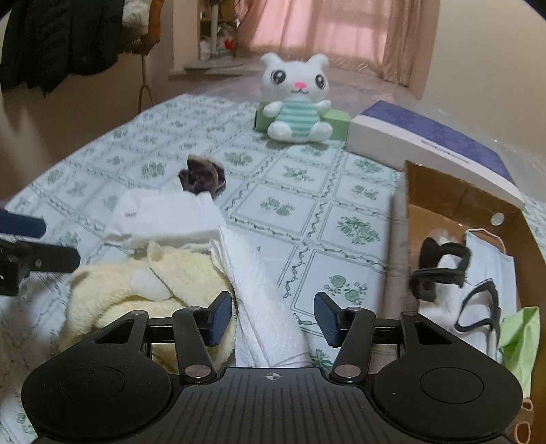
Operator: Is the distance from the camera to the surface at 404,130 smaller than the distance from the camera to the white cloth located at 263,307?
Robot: no
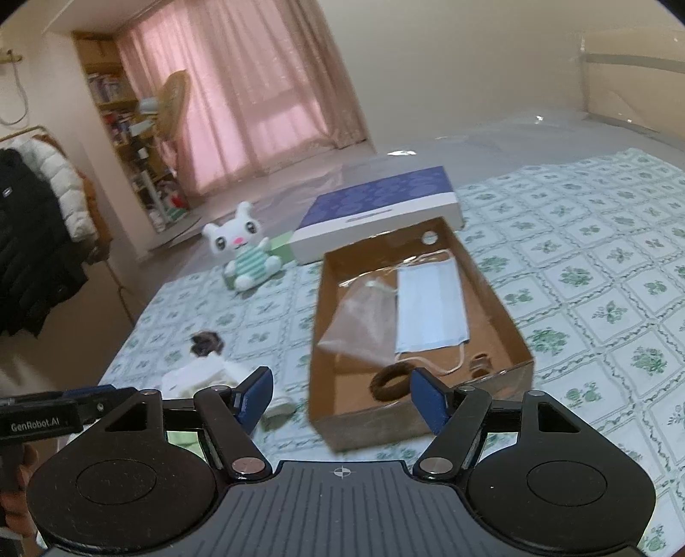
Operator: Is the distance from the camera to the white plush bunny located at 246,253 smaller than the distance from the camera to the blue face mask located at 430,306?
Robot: no
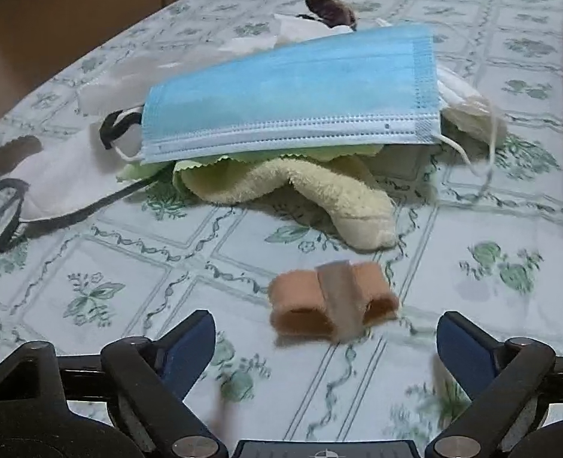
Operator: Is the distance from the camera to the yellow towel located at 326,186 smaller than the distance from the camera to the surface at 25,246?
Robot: yes
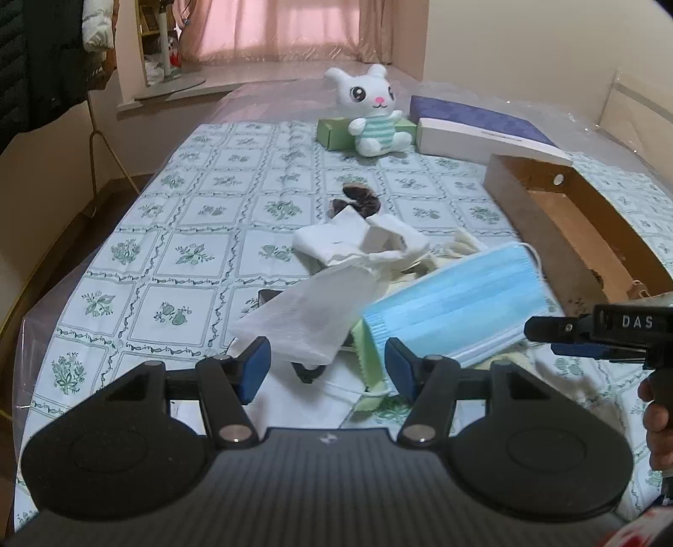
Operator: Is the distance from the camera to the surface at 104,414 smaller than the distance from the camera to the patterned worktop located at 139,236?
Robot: yes
